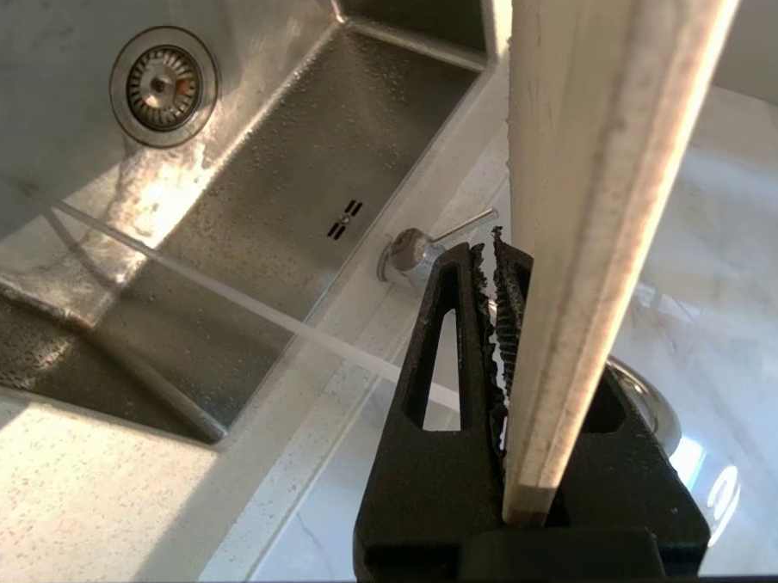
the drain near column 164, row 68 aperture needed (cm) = 11
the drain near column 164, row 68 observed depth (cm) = 52
